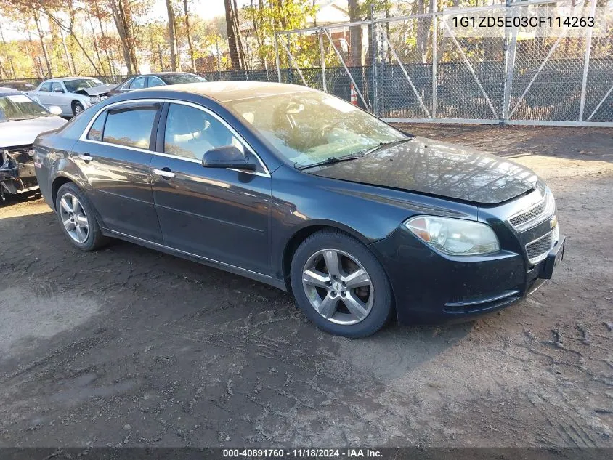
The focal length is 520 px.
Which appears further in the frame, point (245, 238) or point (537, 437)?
point (245, 238)

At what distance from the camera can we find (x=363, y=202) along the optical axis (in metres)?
3.30

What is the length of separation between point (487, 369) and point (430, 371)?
1.13ft

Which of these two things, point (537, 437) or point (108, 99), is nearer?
point (537, 437)

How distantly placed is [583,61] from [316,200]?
9363 mm

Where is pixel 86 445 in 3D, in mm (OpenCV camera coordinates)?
(-1170, 1148, 2751)

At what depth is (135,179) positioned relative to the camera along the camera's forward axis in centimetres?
457

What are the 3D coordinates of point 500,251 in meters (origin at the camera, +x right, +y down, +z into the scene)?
(1.18, 0.13, 3.15)

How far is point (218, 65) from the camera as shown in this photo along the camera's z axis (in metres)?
20.3

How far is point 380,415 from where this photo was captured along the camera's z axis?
2819mm

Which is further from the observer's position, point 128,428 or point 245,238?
point 245,238

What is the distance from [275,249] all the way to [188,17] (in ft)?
86.2

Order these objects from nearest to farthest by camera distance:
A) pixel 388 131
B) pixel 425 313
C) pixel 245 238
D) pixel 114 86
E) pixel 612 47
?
pixel 425 313, pixel 245 238, pixel 388 131, pixel 612 47, pixel 114 86

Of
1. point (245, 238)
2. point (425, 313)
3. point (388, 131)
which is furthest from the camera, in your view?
point (388, 131)

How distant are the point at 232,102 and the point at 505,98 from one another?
29.4 feet

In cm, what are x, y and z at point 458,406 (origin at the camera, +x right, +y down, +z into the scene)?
(84, 97, 285)

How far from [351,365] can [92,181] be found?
129 inches

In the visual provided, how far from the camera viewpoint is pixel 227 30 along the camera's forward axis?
21248 millimetres

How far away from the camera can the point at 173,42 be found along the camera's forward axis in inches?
938

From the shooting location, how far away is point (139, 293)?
4.55 metres

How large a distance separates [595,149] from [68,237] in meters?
8.37

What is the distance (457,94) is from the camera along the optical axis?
12.2 metres

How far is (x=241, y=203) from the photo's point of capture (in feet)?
12.6
